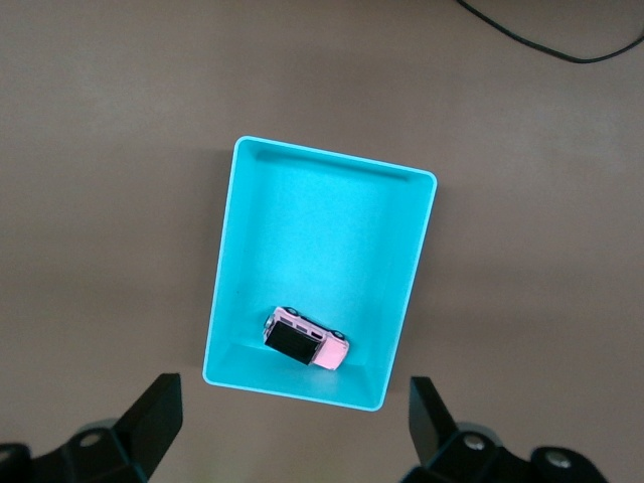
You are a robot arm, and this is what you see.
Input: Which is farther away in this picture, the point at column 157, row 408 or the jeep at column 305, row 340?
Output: the jeep at column 305, row 340
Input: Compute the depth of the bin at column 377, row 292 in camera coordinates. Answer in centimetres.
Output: 56.5 centimeters
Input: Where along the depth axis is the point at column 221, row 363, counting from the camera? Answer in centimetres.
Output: 54.3 centimeters
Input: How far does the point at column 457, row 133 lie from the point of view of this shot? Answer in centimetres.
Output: 53.9 centimeters
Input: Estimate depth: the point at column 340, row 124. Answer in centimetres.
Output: 53.6 centimeters
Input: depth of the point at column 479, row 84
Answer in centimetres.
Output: 52.6 centimeters
